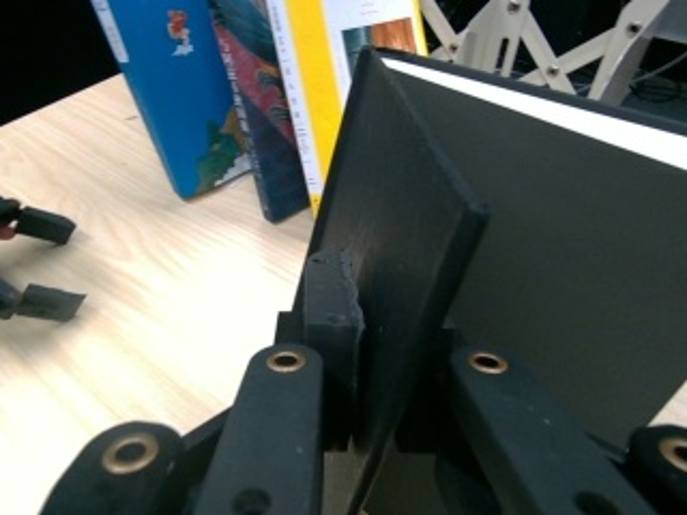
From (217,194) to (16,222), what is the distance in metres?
0.166

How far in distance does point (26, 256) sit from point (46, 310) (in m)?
0.100

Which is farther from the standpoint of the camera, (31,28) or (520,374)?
(31,28)

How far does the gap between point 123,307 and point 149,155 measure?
0.204 metres

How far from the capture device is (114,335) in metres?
0.325

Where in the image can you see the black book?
(593, 247)

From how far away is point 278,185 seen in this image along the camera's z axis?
39.1cm

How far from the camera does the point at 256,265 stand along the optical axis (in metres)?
0.374

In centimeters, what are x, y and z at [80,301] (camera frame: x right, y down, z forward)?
(-18.9, 3.2, 32.4)

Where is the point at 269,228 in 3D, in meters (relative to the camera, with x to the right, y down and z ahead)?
(-0.065, -0.025, 0.405)

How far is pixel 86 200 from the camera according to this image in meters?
0.427

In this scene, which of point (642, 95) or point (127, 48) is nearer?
point (127, 48)

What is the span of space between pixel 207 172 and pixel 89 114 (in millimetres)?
230

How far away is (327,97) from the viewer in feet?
1.174

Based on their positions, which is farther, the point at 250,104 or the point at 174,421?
the point at 250,104

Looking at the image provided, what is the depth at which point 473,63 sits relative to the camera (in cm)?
38.4

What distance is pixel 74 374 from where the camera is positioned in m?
0.302

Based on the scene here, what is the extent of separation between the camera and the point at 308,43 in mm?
339
